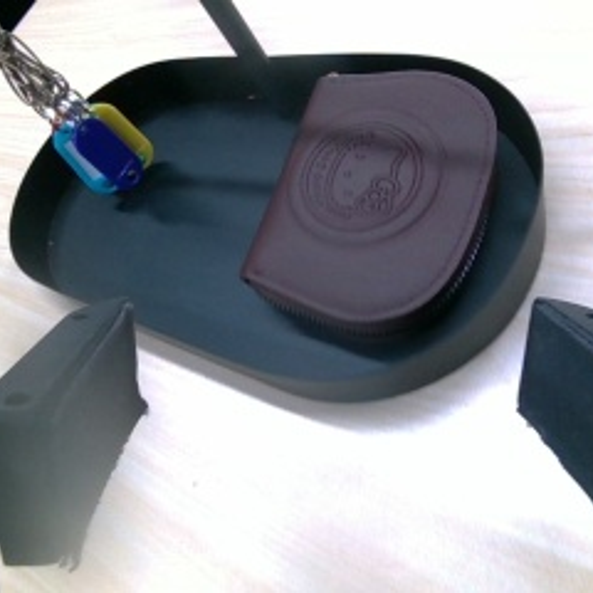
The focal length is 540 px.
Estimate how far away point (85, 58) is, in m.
0.438
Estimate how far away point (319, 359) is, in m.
0.217
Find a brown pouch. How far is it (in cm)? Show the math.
Location: (359, 255)
Endpoints: (332, 326), (434, 72)
Apparent size = sqrt((434 - 332)^2 + (326 - 72)^2) = 274 px
True size ≈ 10.9 cm
Distance from the camera = focal length * true size / apparent size = 540 * 10.9 / 274 = 21.5 cm
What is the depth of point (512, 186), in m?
0.213
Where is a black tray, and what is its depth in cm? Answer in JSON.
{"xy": [149, 245], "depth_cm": 29.5}
